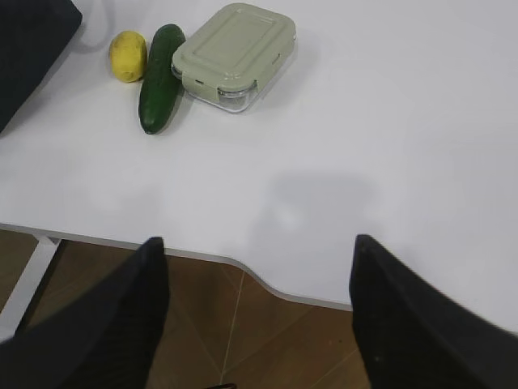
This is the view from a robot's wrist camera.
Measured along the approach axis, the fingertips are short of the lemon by 398 mm.
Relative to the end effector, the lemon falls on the left.
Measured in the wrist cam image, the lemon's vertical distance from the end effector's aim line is 15 mm up.
